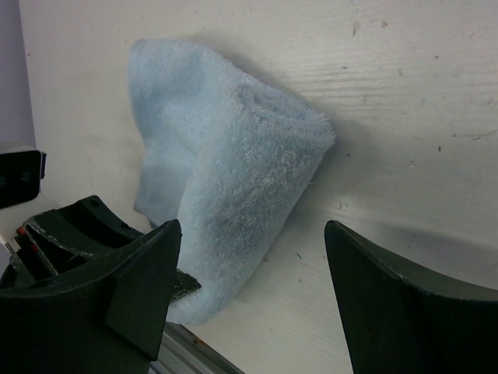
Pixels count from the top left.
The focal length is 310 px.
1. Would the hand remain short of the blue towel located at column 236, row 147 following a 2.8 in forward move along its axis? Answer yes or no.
No
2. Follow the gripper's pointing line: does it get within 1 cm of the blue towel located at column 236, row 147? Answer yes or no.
No
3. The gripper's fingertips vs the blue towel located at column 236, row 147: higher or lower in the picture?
Lower
